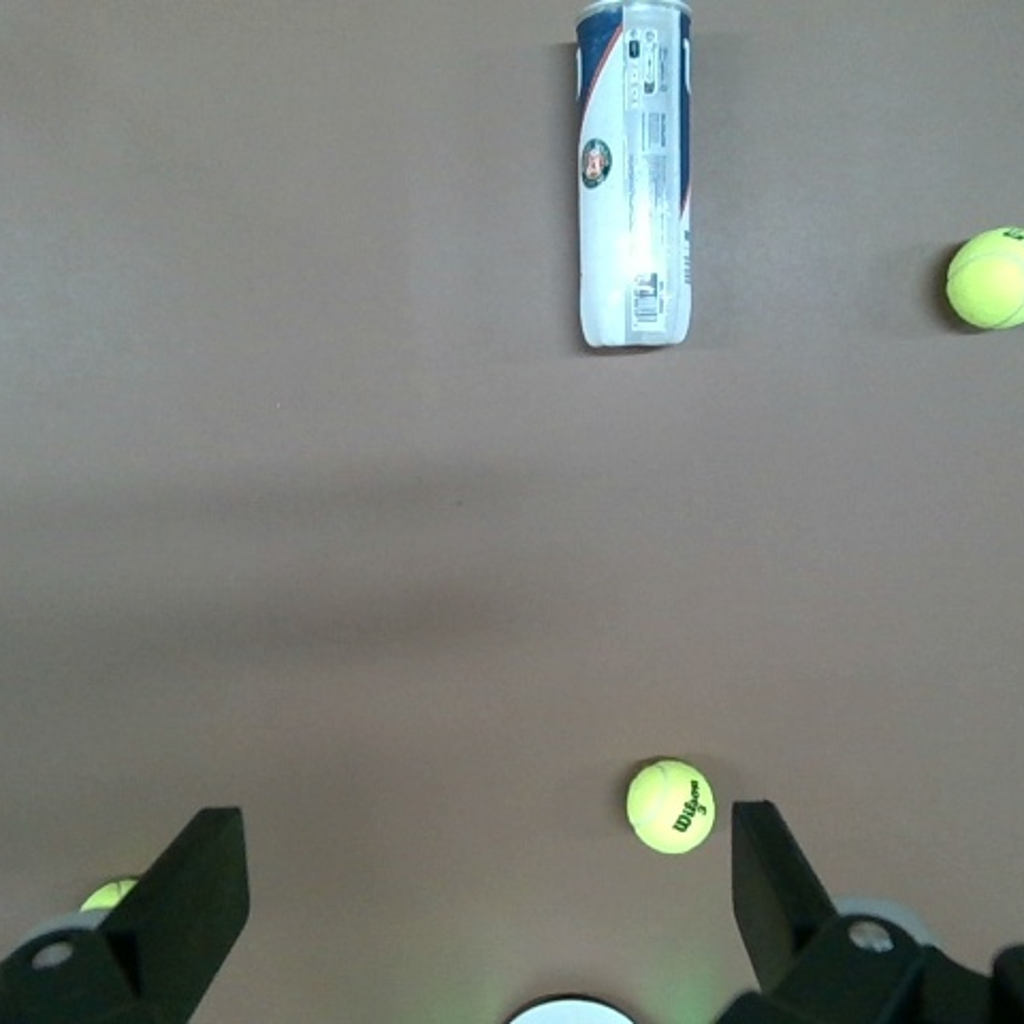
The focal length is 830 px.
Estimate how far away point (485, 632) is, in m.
0.651
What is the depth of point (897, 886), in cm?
69.2
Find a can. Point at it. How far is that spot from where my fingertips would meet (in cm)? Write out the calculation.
Where the fingertips would meet: at (490, 815), depth ≈ 16.4 cm
Can: at (632, 41), depth ≈ 50.9 cm
Ahead = object depth - fingertip depth = 50.9 - 16.4 = 34.5 cm
Right of the fingertips ≈ 6.5 cm
Down from the fingertips ≈ -35.4 cm
Total distance = sqrt(ahead^2 + right^2 + down^2) = sqrt(34.5^2 + 6.5^2 + (-35.4)^2) = 49.9 cm
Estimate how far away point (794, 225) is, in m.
0.588
